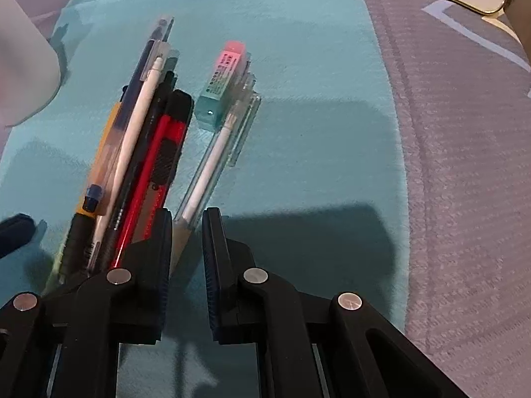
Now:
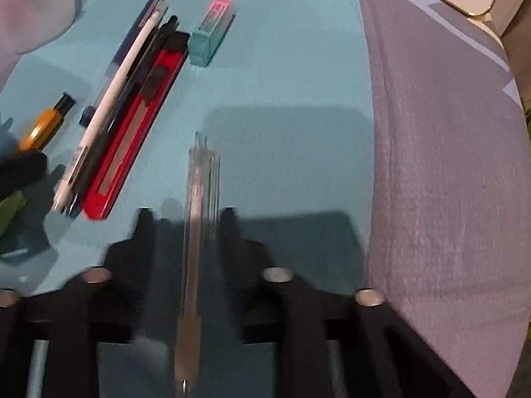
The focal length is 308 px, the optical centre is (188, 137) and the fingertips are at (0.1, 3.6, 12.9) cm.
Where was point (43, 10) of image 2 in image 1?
[24, 77]
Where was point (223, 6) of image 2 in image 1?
[234, 58]
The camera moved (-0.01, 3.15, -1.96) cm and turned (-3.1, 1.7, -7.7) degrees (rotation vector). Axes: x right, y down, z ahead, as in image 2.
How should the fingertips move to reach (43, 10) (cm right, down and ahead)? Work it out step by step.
Match in image 1: (24, 77)
Lens distortion: too large to triangulate
Depth: about 19.4 cm
Right of the camera: about -10.6 cm
Down from the camera: about -9.3 cm
From the fingertips = (right, down, depth) - fingertips = (-10.6, -9.3, 19.4) - (0.1, 3.6, 12.9) = (-10.7, -12.9, 6.5) cm
Would closing now pinch that exact spot? no
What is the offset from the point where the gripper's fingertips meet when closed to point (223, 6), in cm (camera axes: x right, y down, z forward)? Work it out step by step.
Match in image 1: (234, 58)
Lens distortion: too large to triangulate
Depth: about 17.7 cm
Right of the camera: about 2.2 cm
Down from the camera: about -8.1 cm
From the fingertips = (right, down, depth) - fingertips = (2.2, -8.1, 17.7) - (0.1, 3.6, 12.9) = (2.1, -11.7, 4.8) cm
Would closing now pinch that exact spot? no
